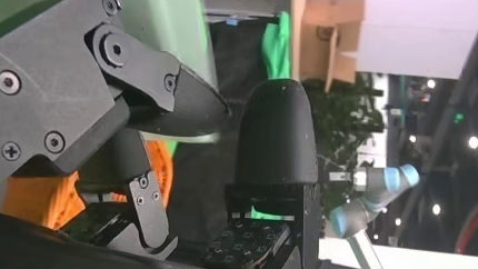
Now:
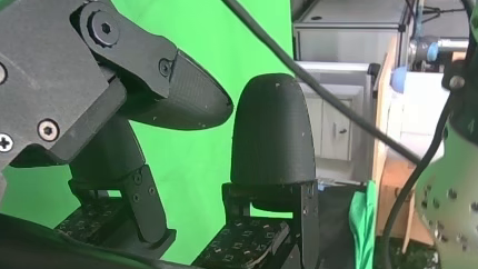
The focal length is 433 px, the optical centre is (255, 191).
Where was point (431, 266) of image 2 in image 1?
[358, 109]
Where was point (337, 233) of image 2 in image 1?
[250, 67]
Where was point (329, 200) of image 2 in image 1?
[242, 34]
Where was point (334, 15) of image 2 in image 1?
out of view
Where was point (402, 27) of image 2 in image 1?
out of view
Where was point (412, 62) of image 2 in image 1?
out of view
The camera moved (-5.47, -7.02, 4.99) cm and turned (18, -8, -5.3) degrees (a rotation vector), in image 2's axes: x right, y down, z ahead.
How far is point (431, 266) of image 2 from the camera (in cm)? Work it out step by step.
Same point in image 1: (358, 109)
Lens distortion: small
Without the rotation = (358, 109) rotated by (-18, 8, 5.3) degrees = (425, 259)
Parallax in y = 259 - 266 = -7 px, too small to triangulate
Estimated depth ≈ 431.7 cm
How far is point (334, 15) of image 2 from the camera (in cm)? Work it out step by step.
Same point in image 1: out of view, so can't triangulate
Estimated depth ≈ 248.2 cm
